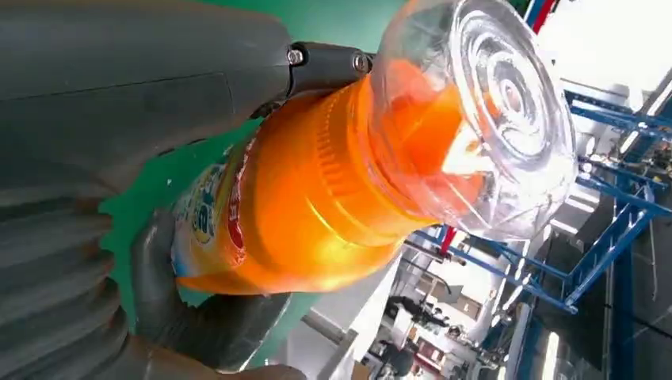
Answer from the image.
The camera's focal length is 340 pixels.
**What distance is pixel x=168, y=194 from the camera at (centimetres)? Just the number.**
34.0

